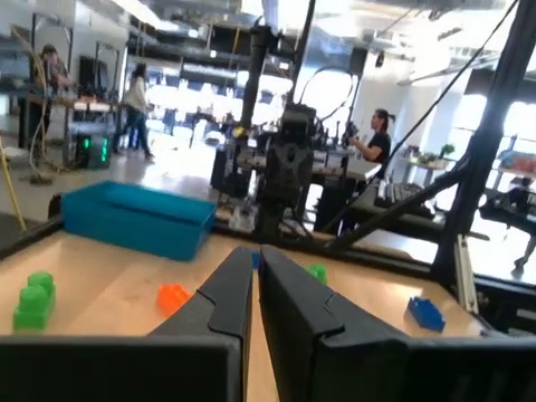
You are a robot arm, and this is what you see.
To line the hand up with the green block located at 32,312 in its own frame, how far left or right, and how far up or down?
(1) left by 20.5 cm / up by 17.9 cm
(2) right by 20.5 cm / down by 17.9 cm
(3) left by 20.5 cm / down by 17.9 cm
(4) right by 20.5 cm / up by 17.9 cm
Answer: (3) left by 20.5 cm / down by 17.9 cm
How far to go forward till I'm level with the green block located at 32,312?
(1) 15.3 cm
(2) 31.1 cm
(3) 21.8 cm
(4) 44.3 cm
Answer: (3) 21.8 cm
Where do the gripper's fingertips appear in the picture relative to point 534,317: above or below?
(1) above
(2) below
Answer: (1) above
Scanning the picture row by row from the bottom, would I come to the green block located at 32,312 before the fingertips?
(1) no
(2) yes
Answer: (2) yes
